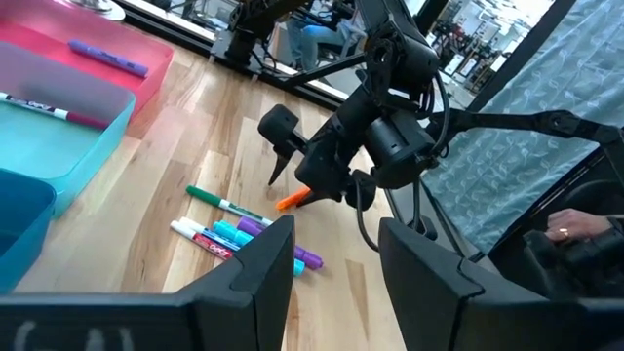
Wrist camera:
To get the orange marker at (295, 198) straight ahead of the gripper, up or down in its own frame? Go down.
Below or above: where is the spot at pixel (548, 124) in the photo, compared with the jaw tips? In the photo, the spot at pixel (548, 124) is above the jaw tips.
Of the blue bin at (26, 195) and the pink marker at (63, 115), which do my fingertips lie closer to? Nearer: the blue bin
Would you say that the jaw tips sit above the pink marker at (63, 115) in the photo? No.
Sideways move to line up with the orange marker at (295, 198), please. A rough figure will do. From here, 4 cm left.
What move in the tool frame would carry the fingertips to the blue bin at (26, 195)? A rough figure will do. Go 25 cm left, 5 cm down and 14 cm forward.
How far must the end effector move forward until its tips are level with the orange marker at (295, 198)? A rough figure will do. Approximately 35 cm.
